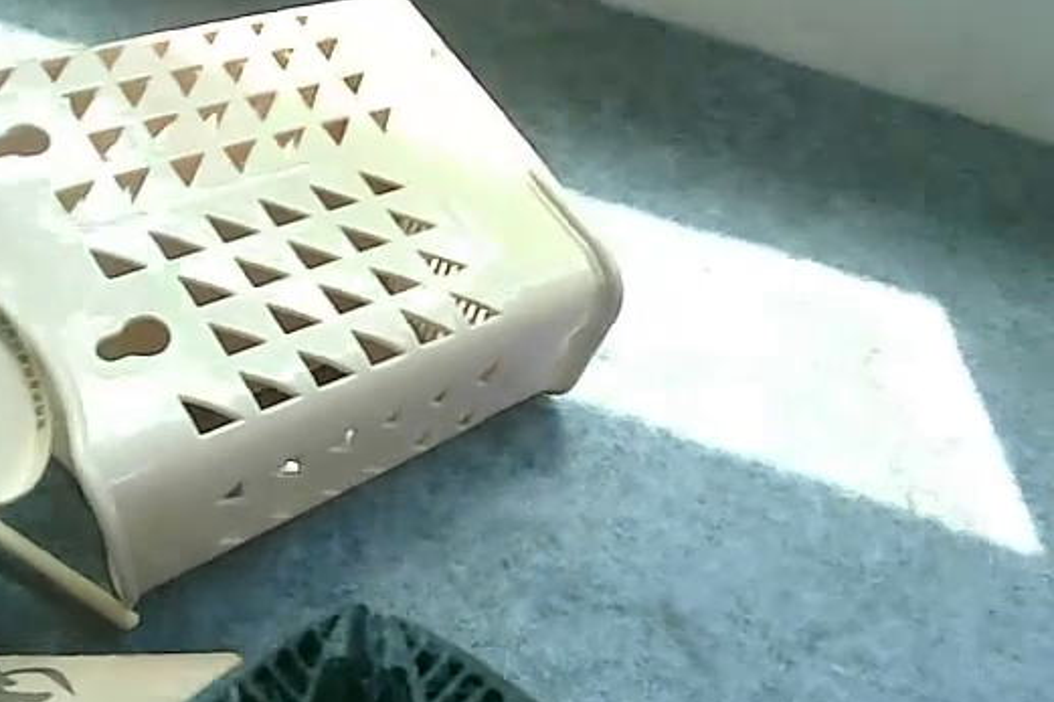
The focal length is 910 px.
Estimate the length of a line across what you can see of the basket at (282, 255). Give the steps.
True size ≈ 15.5 cm
Edges: (167, 33), (382, 473)
Apparent size = √((382 - 167)² + (473 - 33)²) = 490 px
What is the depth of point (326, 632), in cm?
12.3
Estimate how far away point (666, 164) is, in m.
0.377
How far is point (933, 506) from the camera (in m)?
0.327
